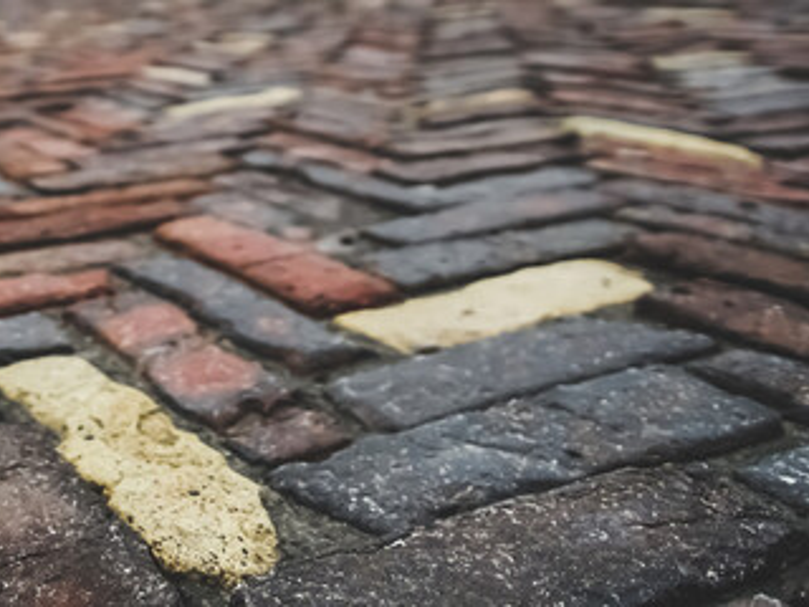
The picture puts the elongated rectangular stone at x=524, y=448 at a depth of 63 cm.
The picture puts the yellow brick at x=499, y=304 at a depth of 77 cm.
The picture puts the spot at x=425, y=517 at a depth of 59 cm.
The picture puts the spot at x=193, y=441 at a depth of 65 cm.
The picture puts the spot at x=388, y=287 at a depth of 79 cm.
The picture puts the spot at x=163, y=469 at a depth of 63 cm.
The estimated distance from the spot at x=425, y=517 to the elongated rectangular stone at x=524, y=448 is 7 cm.
